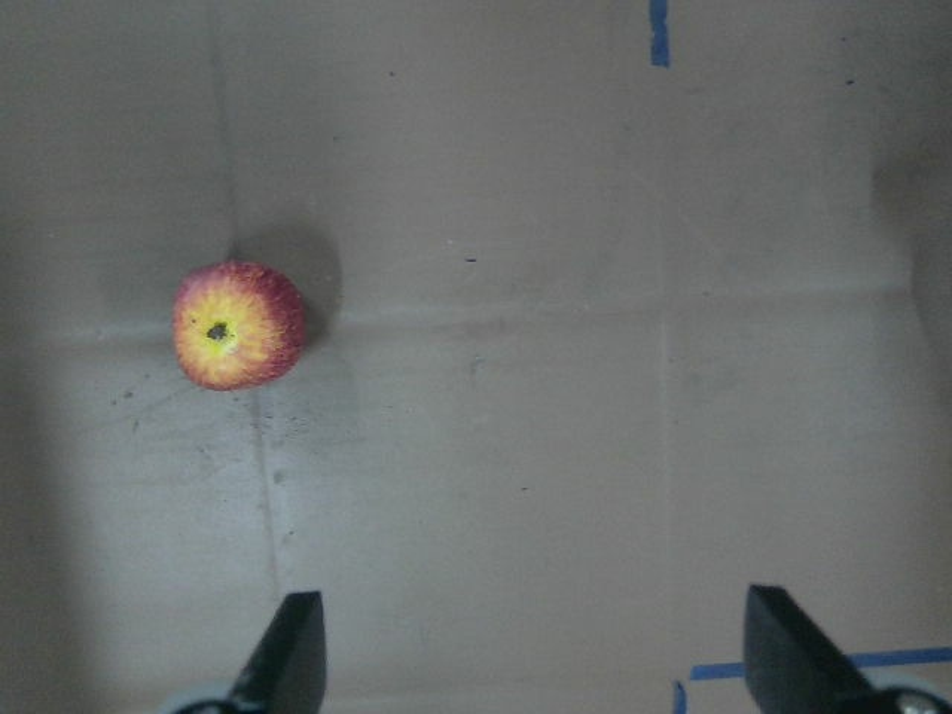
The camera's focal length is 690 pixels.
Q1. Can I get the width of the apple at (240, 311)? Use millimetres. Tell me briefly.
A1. The real-world width of the apple at (240, 311) is close to 64 millimetres.

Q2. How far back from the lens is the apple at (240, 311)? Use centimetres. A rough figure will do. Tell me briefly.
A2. The range from the camera to the apple at (240, 311) is 35 centimetres.

